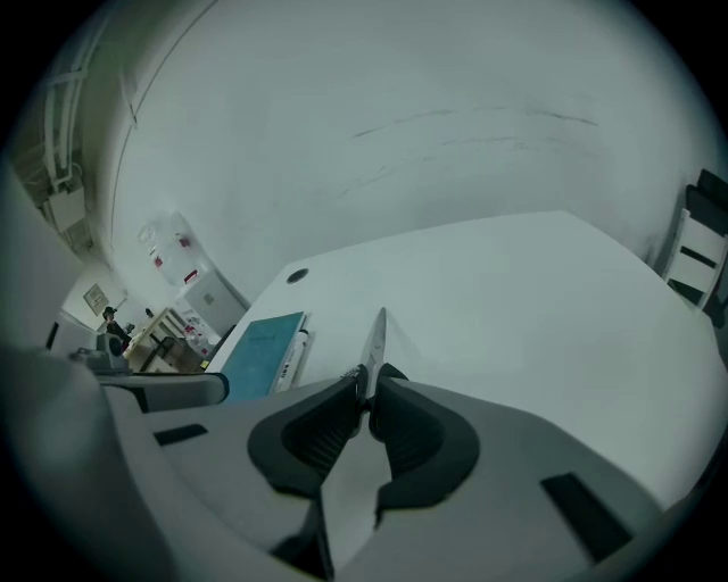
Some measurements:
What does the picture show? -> A gripper with black fingers holds a pointed metal blade over a white table, where a teal notebook and a white marker lie to the left.
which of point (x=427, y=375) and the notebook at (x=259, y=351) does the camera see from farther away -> notebook at (x=259, y=351)
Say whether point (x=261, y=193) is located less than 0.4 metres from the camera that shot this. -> No
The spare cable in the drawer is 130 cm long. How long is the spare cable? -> The spare cable is 130 cm long.
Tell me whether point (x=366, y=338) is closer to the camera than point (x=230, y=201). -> Yes
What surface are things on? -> A white tabletop
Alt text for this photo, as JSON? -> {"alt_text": "Fisheye view of a gripper holding a pointed metal blade over a white table with a teal notebook and a marker"}
